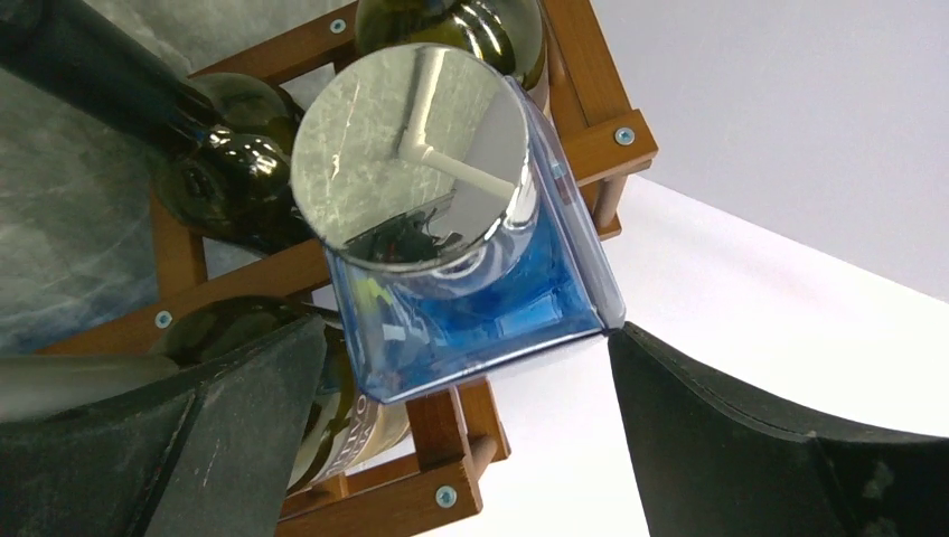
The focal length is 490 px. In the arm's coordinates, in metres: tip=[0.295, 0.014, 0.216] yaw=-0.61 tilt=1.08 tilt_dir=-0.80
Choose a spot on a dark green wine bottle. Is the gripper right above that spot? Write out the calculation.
Dark green wine bottle: at (218, 120)
Spot straight below the gripper: (164, 174)
Error right in the image ≈ 0.024 m
Error up in the image ≈ 0.011 m
Image right, in the arm's axes = (cos(yaw), sin(yaw)) = (cos(-0.61), sin(-0.61)) = (0.820, -0.573)
Image up, in the arm's axes = (-sin(yaw), cos(yaw)) = (0.573, 0.820)
Move = error right · image right + error up · image up = 0.024 · (0.820, -0.573) + 0.011 · (0.573, 0.820) = (0.026, -0.005) m
Target = tip + move = (0.295, 0.014) + (0.026, -0.005) = (0.321, 0.009) m
Length of the move = √(0.026² + (-0.005)²) = 0.026 m
Lined up (within 0.02 m)? 0.026 ≥ 0.02, so no
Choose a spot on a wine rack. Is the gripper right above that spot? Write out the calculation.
Wine rack: at (396, 495)
Spot straight below the gripper: (164, 174)
Error right in the image ≈ -0.050 m (as if seen from straight overhead; perspective puts the point's pixel right of the landing spot)
Error up in the image ≈ -0.058 m
Image right, in the arm's axes = (cos(yaw), sin(yaw)) = (cos(-0.61), sin(-0.61)) = (0.820, -0.573)
Image up, in the arm's axes = (-sin(yaw), cos(yaw)) = (0.573, 0.820)
Move = error right · image right + error up · image up = -0.050 · (0.820, -0.573) + (-0.058) · (0.573, 0.820) = (-0.074, -0.019) m
Target = tip + move = (0.295, 0.014) + (-0.074, -0.019) = (0.221, -0.005) m
Length of the move = √((-0.074)² + (-0.019)²) = 0.076 m
Lined up (within 0.02 m)? 0.076 ≥ 0.02, so no
